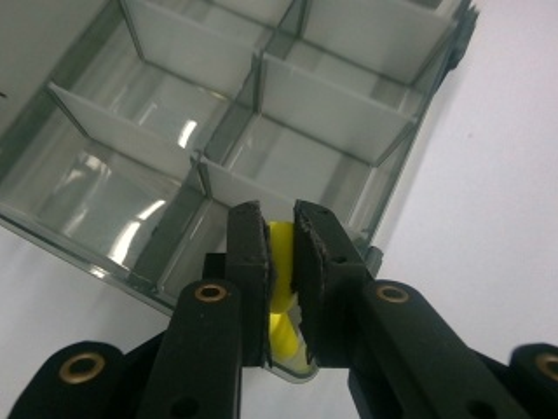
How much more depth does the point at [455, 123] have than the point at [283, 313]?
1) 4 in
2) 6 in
1)

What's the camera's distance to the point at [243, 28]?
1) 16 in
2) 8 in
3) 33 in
2)

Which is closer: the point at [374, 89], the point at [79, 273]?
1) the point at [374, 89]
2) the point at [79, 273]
2)

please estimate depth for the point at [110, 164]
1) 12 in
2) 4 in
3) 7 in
3)

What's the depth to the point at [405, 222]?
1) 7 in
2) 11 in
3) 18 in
1)

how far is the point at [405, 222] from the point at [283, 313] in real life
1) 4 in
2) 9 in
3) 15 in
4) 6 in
1)

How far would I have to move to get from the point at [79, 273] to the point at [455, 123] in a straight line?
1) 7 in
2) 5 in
1)

